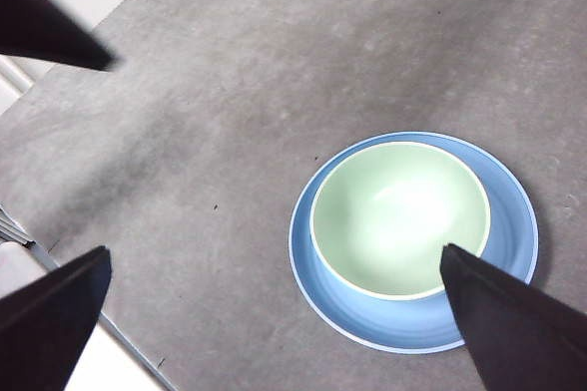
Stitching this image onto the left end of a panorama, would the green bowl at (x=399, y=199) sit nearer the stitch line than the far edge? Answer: yes
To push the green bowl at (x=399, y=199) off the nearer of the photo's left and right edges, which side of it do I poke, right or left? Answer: left
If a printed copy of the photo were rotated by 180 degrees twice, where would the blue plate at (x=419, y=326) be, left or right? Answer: right
